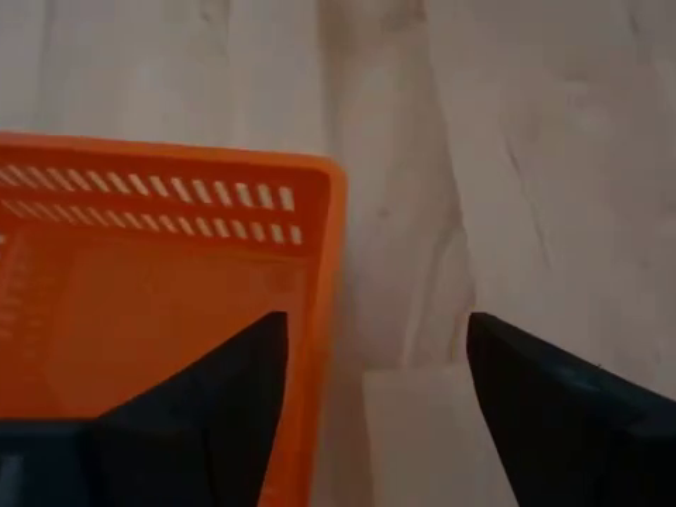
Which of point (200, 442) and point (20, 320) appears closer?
point (200, 442)

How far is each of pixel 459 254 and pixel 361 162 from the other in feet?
0.183

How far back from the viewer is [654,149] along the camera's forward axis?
19.0 cm

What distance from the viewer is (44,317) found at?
0.591 feet

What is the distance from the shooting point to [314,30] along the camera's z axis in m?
0.213

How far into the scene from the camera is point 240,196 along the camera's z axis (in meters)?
0.147

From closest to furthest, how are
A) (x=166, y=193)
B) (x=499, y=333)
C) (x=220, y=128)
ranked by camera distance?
(x=499, y=333) < (x=166, y=193) < (x=220, y=128)

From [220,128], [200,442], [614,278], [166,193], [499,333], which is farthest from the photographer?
[220,128]

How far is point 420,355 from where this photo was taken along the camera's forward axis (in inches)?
6.70

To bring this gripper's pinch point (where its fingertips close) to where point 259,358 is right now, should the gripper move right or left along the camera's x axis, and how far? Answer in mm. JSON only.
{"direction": "left", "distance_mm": 25}

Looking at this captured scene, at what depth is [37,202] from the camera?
0.558 ft

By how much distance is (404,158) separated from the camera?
0.193 m

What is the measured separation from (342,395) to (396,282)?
4.7 centimetres

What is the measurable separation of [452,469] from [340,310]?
0.227ft

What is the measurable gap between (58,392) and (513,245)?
18.5 cm

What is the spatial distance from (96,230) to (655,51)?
25.5 cm

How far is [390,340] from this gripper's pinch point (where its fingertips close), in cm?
6.5

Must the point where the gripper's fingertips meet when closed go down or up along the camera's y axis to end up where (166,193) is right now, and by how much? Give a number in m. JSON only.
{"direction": "up", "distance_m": 0.040}

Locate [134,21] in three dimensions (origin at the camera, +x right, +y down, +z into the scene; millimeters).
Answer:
(-97, -111, 218)

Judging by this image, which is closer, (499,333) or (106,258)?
(499,333)

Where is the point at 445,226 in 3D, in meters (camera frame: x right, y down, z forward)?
(0.044, -0.011, 0.184)

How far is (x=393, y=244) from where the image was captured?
18.3 cm

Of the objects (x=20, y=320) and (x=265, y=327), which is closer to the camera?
(x=265, y=327)

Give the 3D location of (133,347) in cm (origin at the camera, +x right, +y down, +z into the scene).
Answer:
(-7.9, 3.6, 17.5)

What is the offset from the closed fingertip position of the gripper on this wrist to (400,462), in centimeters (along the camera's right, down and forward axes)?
(1.1, 5.4, 5.1)

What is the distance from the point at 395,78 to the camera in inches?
8.02

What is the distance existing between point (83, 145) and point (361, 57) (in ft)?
0.415
